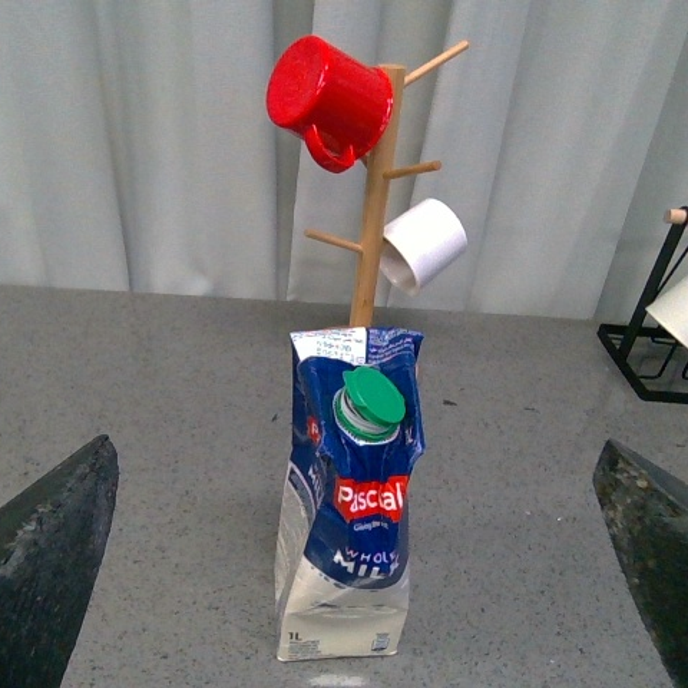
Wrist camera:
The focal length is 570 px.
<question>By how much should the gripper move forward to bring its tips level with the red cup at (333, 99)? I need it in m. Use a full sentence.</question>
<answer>The fingertips would come level with the red cup at (333, 99) after a forward move of 0.359m.</answer>
